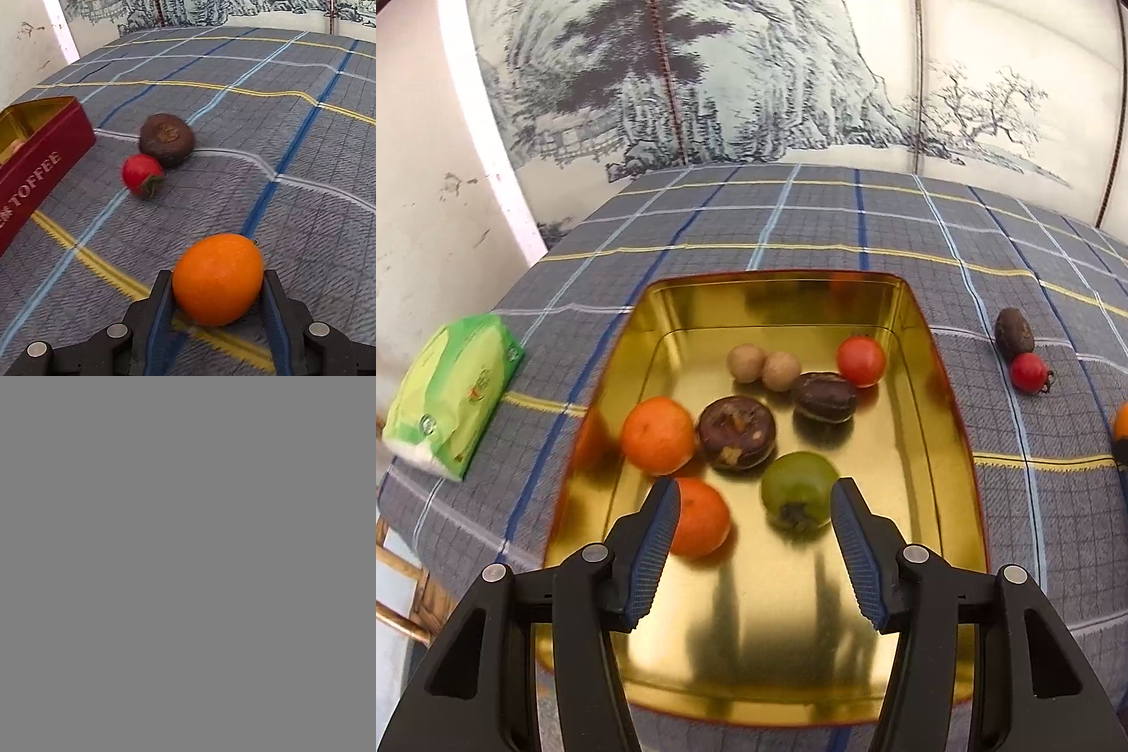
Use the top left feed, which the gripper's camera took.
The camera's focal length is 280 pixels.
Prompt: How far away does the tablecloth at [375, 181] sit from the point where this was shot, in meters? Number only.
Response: 0.168

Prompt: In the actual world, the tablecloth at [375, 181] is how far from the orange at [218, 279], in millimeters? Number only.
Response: 136

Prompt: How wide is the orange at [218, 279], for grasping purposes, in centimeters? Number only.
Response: 4.0

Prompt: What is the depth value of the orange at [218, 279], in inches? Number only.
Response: 3.9

